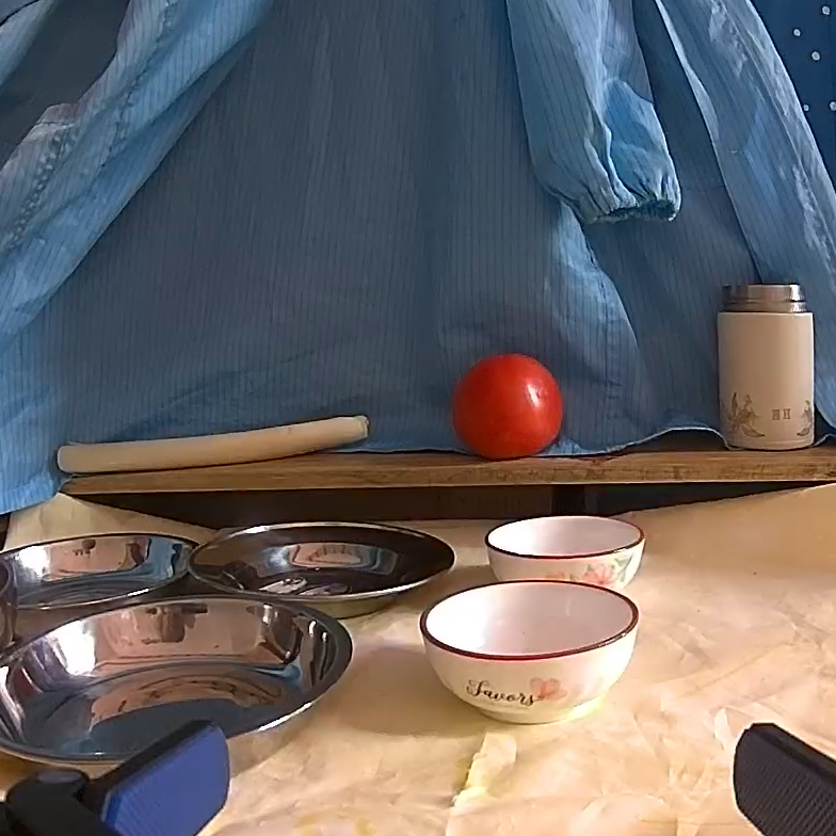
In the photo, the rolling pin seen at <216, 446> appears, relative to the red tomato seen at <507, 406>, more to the left.
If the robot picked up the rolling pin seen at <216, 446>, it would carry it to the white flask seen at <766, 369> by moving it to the right in the frame.
